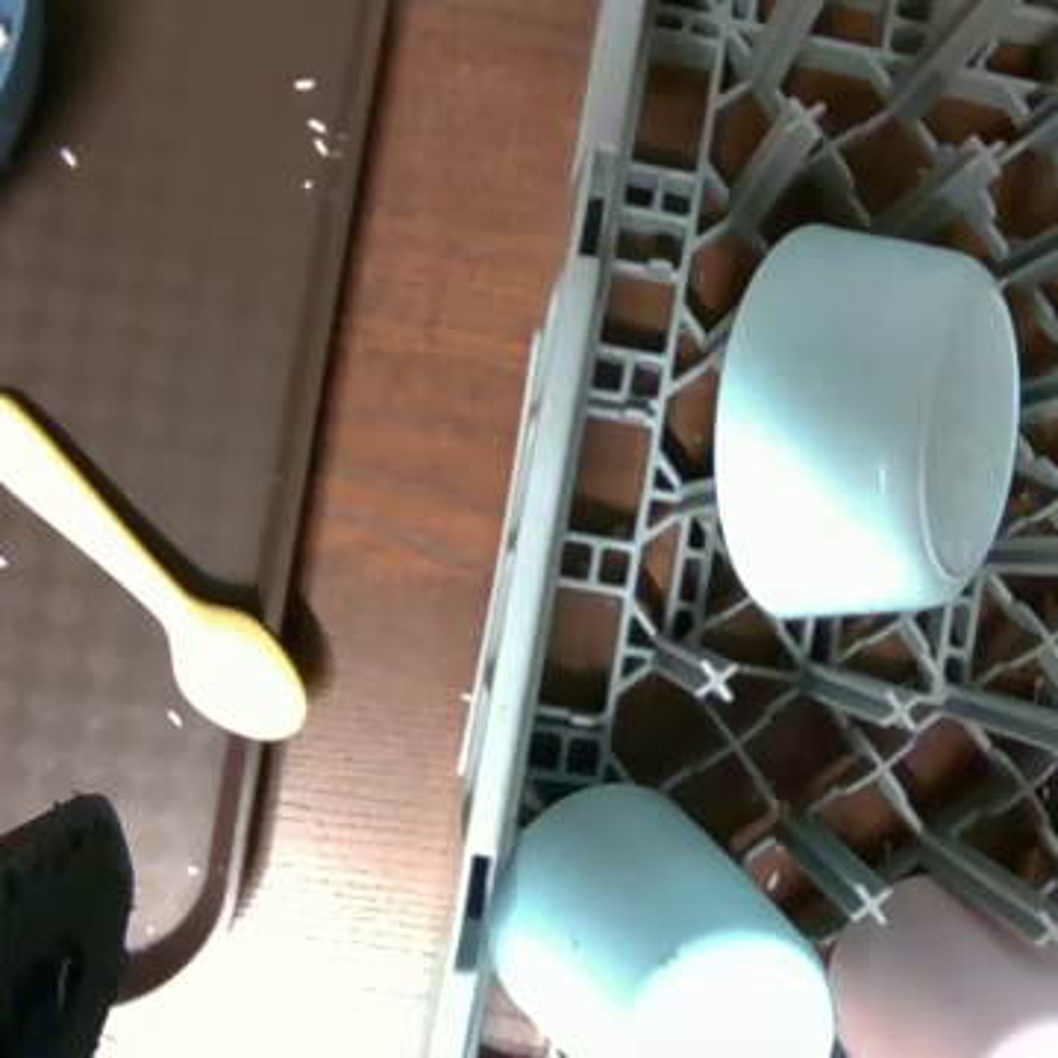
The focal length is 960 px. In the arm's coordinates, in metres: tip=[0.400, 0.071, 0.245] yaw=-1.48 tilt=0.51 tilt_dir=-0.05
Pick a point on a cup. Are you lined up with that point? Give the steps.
Cup: at (865, 436)
Spot straight below the gripper: (535, 705)
Offset right in the image ~ 0.079 m
Offset up in the image ~ 0.067 m
Image right, in the arm's axes = (cos(yaw), sin(yaw)) = (cos(-1.48), sin(-1.48)) = (0.091, -0.996)
Image up, in the arm's axes = (-sin(yaw), cos(yaw)) = (0.996, 0.091)
Move = offset right * image right + offset up * image up = 0.079 * (0.091, -0.996) + 0.067 * (0.996, 0.091) = (0.074, -0.073) m
New position = tip + move = (0.400, 0.071) + (0.074, -0.073) = (0.474, -0.002) m
Length of the move = sqrt(0.074**2 + (-0.073)**2) = 0.104 m
Lined up (within 0.02 m)? 0.104 >= 0.02, so no
